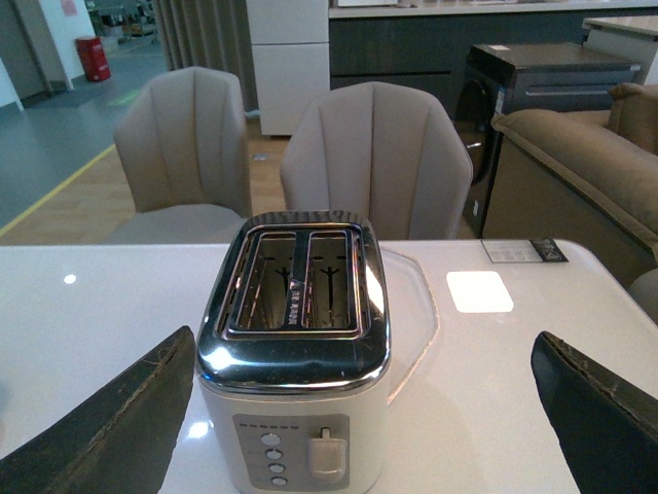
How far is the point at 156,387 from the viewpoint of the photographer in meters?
0.080

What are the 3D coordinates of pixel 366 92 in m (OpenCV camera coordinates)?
(0.102, -0.432, 1.108)

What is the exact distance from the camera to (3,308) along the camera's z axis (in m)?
0.641

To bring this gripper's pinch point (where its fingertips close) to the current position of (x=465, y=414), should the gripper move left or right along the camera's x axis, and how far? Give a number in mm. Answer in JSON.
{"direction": "right", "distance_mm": 149}

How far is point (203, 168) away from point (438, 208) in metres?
0.860

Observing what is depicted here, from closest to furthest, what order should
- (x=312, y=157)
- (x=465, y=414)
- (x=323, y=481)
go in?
(x=323, y=481), (x=465, y=414), (x=312, y=157)

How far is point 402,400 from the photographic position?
48.5 cm

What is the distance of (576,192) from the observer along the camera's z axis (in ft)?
4.233

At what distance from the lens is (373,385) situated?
11.48 inches

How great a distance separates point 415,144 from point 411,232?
255 millimetres

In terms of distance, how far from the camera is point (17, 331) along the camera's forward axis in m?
0.597

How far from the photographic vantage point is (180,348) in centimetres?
9.0

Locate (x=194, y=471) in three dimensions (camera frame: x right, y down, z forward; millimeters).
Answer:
(-135, 222, 408)

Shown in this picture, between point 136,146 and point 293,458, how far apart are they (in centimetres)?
134.2

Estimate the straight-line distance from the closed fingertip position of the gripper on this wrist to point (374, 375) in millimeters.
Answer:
202

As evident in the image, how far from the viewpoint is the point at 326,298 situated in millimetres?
478

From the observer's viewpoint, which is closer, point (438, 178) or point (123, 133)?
point (438, 178)

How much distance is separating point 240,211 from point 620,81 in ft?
5.618

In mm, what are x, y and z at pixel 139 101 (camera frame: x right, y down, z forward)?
(-633, -501, 1356)

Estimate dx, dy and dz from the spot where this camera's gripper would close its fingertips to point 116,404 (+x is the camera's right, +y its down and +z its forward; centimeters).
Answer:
(-4.5, 0.5, -2.9)

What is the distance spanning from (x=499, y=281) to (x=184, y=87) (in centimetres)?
120.5

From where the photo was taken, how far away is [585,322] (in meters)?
0.594

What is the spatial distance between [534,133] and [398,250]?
43.61 inches

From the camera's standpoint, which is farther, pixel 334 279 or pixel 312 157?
pixel 312 157

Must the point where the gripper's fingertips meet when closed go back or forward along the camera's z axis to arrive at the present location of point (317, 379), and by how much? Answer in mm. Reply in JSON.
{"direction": "forward", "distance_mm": 181}

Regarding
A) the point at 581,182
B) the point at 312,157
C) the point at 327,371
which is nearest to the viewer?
the point at 327,371

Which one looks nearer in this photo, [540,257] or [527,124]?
[540,257]
